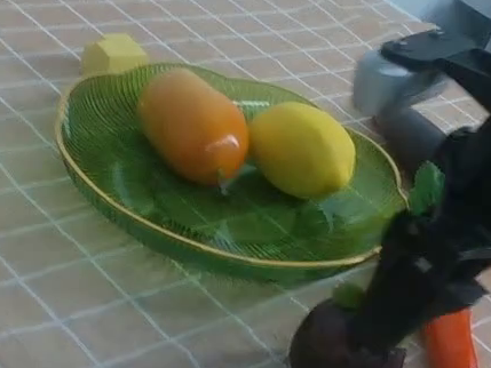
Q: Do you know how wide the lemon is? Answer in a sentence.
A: The breadth of the lemon is about 7.5 cm.
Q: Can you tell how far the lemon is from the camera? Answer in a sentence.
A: The depth of the lemon is 70.1 cm.
